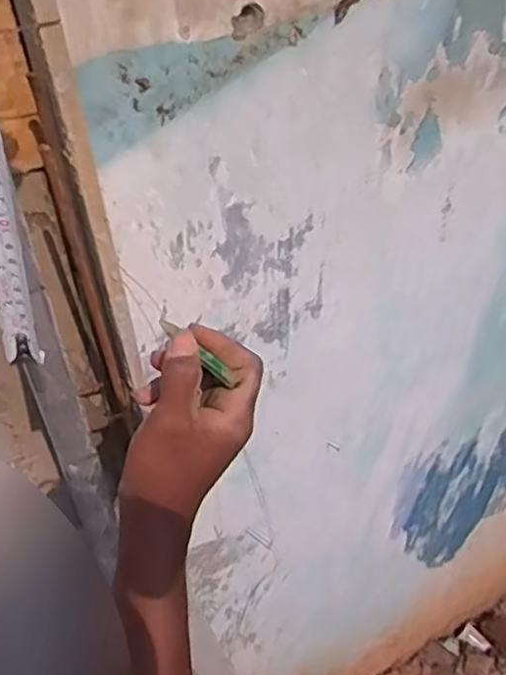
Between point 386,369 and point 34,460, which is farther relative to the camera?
point 386,369

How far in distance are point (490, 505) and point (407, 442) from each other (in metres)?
0.849

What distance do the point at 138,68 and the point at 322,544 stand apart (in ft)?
4.364

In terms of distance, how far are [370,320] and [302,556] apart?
2.640ft

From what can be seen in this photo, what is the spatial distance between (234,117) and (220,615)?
130.0cm

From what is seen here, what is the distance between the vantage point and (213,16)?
29.46 inches

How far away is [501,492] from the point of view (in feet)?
7.321

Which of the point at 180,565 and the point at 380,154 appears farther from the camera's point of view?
the point at 380,154

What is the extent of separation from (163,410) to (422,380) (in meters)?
1.138

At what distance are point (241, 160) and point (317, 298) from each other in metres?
0.324

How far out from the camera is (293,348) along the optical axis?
1.172m

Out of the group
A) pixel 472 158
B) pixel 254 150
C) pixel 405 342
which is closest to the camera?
pixel 254 150

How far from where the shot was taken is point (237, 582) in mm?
1649

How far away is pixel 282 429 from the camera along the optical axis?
1.306 m

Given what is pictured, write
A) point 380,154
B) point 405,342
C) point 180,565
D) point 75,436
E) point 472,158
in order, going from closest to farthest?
point 180,565 → point 75,436 → point 380,154 → point 472,158 → point 405,342

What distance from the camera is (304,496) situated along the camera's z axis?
1519 mm

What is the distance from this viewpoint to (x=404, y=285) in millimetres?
1214

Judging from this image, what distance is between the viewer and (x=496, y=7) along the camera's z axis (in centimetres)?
98.1

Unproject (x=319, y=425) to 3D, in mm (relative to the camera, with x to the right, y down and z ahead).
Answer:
(135, 181, 1373)

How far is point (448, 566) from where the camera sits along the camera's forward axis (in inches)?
94.21

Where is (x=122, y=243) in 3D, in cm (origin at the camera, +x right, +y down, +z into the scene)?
(-17.0, -12.1, 85.1)

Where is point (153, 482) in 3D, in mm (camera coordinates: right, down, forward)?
(-59, 86, 386)

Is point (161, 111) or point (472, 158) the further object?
point (472, 158)
